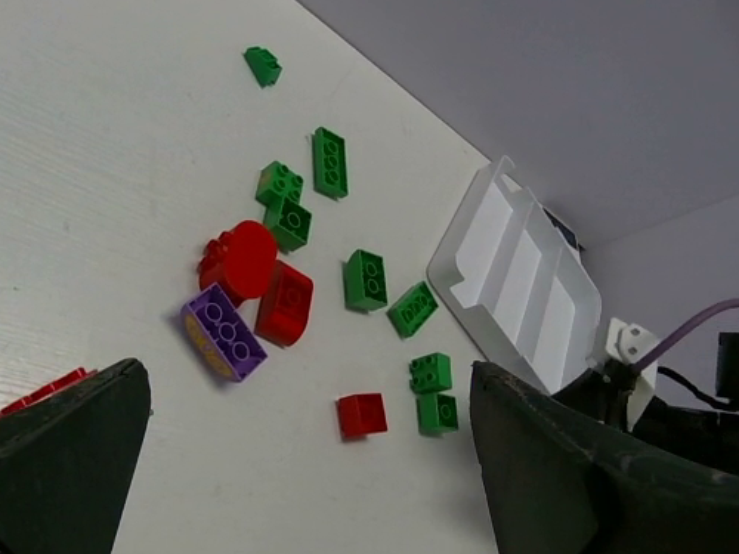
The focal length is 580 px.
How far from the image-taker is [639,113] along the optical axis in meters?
0.767

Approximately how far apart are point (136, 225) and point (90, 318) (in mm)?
75

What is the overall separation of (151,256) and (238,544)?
198 millimetres

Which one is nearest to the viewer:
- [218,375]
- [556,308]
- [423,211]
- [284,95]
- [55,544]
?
[55,544]

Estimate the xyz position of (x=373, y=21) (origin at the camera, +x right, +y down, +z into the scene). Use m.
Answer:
(0.003, -0.274, 0.638)

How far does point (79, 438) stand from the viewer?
0.104 metres

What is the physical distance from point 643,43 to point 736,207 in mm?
372

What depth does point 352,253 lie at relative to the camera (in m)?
0.542

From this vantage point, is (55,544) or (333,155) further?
(333,155)

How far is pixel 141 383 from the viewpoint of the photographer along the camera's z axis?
0.466 feet

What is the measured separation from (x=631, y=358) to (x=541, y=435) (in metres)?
0.381

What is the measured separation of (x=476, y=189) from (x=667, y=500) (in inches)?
27.31

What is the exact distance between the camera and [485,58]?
686 mm

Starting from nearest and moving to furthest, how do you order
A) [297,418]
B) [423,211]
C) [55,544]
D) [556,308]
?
1. [55,544]
2. [297,418]
3. [423,211]
4. [556,308]

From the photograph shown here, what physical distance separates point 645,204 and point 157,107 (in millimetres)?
779

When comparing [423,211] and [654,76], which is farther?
[654,76]

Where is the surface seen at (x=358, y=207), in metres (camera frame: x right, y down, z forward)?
(-0.012, -0.067, 0.571)

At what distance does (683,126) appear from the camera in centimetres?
79.0

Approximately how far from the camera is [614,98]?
2.447ft

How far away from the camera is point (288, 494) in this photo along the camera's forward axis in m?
0.400

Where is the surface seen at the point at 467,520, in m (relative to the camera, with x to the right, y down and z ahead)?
(0.092, 0.228, 0.536)

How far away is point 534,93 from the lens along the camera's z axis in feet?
2.416
